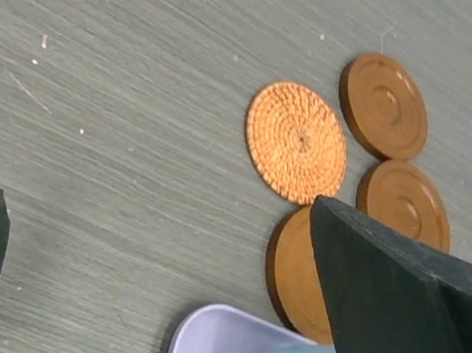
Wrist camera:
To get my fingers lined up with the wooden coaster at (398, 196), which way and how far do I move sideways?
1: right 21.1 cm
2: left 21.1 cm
1: right 21.1 cm
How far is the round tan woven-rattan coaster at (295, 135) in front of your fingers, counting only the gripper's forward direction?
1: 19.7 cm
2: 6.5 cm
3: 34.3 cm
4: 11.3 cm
1: 19.7 cm
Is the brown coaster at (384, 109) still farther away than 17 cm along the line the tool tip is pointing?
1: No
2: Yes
2: Yes
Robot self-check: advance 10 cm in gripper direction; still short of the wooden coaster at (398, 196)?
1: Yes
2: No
1: Yes
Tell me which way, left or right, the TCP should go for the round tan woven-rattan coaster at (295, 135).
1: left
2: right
2: right
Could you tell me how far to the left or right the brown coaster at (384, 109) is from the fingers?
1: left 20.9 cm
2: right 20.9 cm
2: right 20.9 cm
